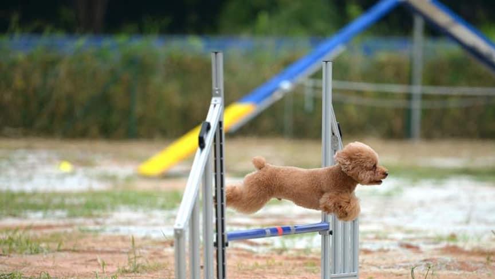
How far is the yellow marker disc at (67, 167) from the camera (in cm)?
2995.3
